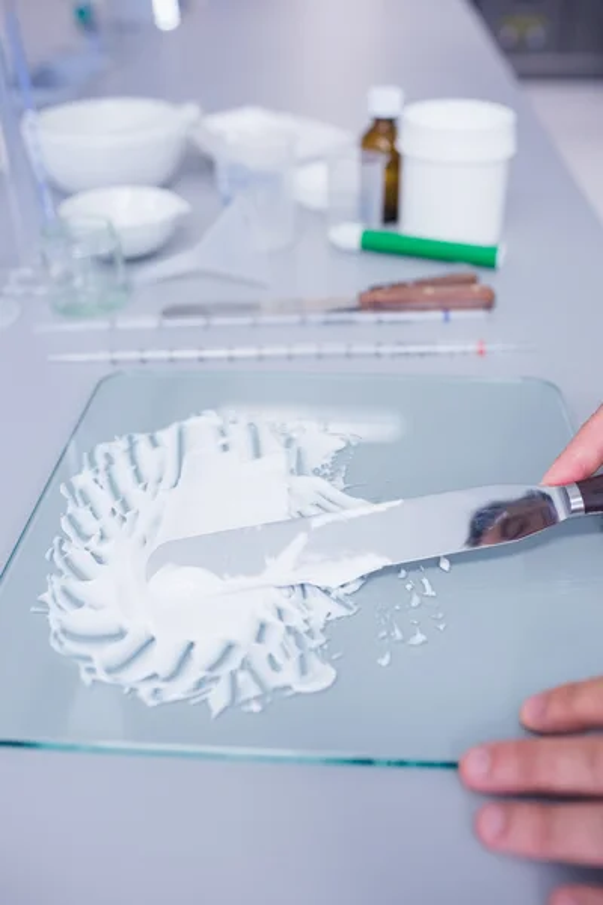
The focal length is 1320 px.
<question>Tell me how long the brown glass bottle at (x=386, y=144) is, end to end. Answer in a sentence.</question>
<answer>The longest measurement of the brown glass bottle at (x=386, y=144) is around 11 centimetres.</answer>
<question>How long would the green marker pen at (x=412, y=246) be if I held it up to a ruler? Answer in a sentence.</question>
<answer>The longest measurement of the green marker pen at (x=412, y=246) is around 14 centimetres.</answer>
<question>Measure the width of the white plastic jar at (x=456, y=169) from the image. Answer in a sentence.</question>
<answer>The white plastic jar at (x=456, y=169) is roughly 8 centimetres across.</answer>
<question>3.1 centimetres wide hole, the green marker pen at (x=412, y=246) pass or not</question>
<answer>yep</answer>
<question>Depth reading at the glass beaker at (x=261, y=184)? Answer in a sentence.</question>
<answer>The distance from the camera to the glass beaker at (x=261, y=184) is 109 centimetres.</answer>
